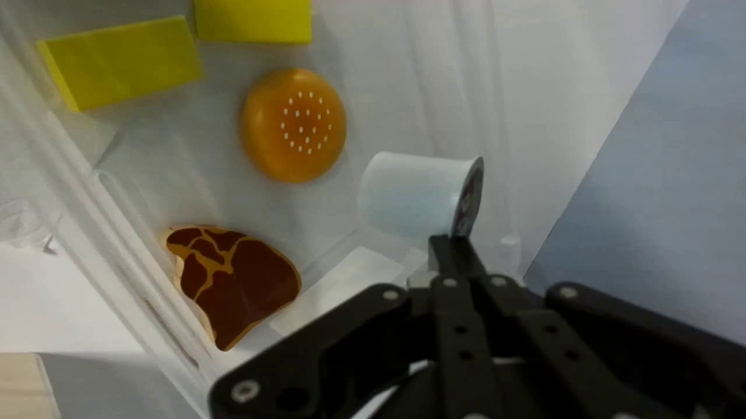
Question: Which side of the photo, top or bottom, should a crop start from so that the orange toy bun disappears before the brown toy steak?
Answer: top

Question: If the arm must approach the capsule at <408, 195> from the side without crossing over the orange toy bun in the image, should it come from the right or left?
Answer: right

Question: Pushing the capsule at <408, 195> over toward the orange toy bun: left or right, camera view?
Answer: left

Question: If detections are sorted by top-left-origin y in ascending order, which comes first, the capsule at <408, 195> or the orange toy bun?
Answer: the orange toy bun

